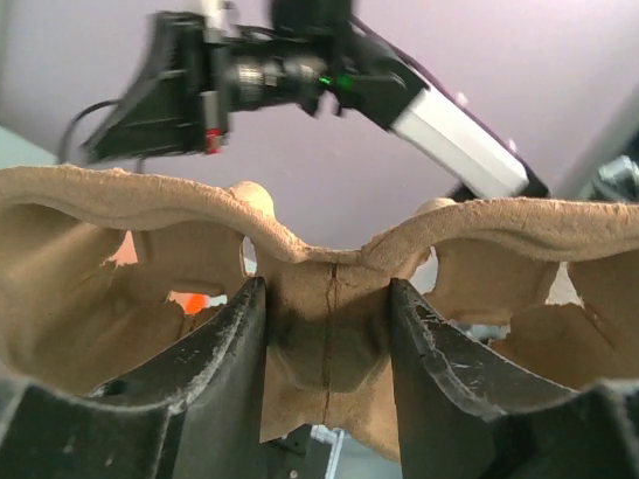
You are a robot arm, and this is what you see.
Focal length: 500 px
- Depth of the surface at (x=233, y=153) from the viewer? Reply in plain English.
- From where the picture was taken, the surface at (x=233, y=153) is about 0.946 meters away.
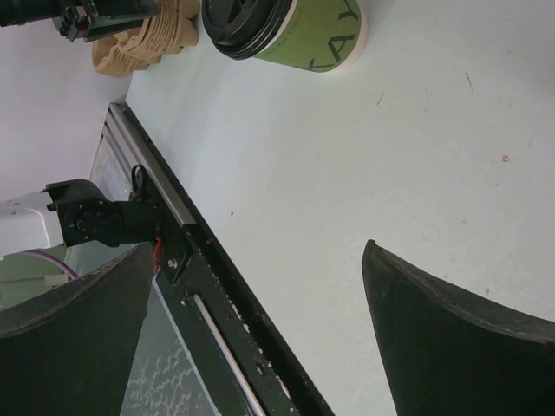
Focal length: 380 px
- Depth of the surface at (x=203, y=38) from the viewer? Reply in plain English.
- From where the picture was taken, the surface at (x=203, y=38) is about 0.495 meters away.
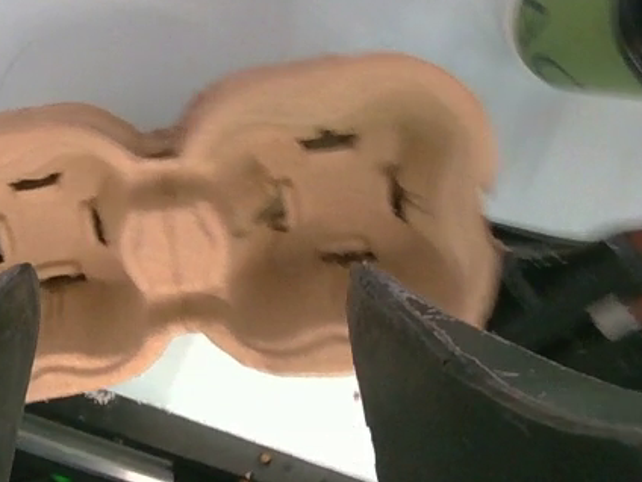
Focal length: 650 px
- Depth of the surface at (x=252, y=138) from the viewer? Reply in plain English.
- From where the picture was taken, the surface at (x=252, y=138) is about 0.219 meters away.
